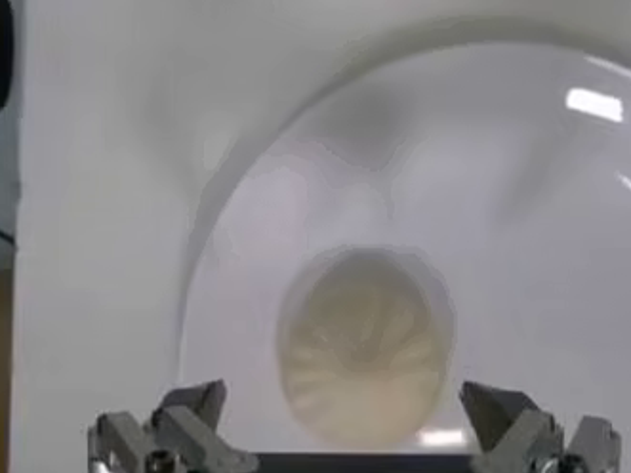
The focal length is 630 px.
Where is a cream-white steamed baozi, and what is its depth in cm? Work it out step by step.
Position in the image: (366, 342)
Endpoints: (299, 421), (427, 293)
Apparent size = √((427 - 299)² + (421 - 293)²) = 181 px
True size ≈ 9.1 cm
Distance from the camera = focal length × true size / apparent size = 630 × 9.1 / 181 = 31.7 cm
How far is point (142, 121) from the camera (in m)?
0.331
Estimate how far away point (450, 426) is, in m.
0.322
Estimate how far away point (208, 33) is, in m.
0.332
